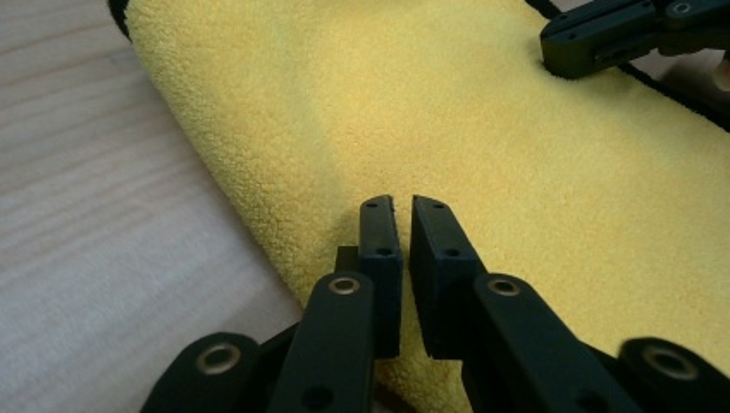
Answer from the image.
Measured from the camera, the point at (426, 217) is 8.6 centimetres away.
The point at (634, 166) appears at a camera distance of 15.5 centimetres.
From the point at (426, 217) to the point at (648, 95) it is 16.7 centimetres.
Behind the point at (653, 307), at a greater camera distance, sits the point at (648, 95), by 7.1 centimetres.
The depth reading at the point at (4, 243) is 9.3 centimetres.
